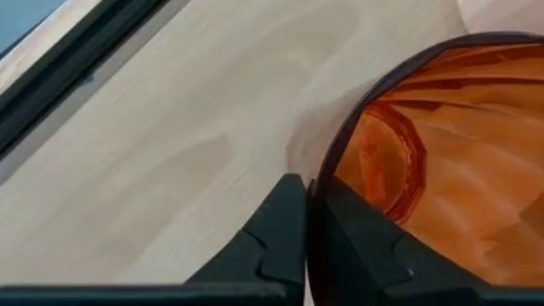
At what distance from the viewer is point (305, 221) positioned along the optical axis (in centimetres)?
8.2

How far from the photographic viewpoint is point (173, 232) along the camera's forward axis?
0.707 ft

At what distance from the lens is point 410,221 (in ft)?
0.447

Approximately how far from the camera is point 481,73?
0.121m

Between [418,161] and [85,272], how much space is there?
0.532 ft

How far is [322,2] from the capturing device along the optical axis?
0.225 m

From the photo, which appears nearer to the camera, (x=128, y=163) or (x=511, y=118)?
(x=511, y=118)

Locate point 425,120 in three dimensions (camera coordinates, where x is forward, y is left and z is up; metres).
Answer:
(0.134, -0.047, 0.010)

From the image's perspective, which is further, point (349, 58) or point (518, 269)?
point (349, 58)

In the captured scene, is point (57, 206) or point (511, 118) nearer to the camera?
point (511, 118)

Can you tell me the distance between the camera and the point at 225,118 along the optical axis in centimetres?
22.0

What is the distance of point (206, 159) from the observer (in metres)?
0.218

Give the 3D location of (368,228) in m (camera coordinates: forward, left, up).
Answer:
(0.077, -0.017, -0.013)

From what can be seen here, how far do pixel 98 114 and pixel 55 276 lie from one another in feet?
0.259

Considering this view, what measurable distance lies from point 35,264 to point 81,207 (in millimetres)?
33

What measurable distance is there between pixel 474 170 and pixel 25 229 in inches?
7.82

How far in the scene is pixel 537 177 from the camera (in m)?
0.130

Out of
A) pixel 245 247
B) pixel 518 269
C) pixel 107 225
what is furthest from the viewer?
pixel 107 225

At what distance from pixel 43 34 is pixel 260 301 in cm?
25.4

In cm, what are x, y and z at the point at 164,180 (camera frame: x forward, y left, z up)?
(21.7, 5.2, -1.3)

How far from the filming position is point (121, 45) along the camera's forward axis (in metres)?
0.233

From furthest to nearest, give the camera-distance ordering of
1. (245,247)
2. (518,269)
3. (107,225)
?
(107,225)
(518,269)
(245,247)
